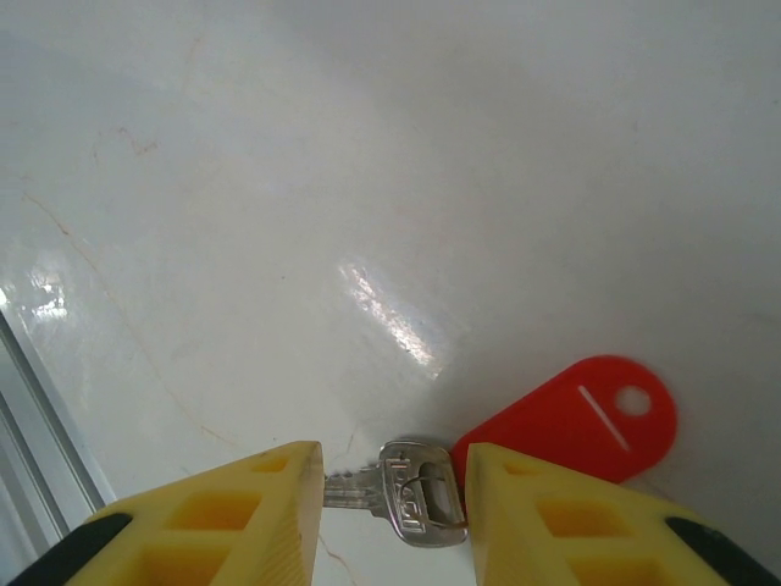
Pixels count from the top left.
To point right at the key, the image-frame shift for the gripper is down.
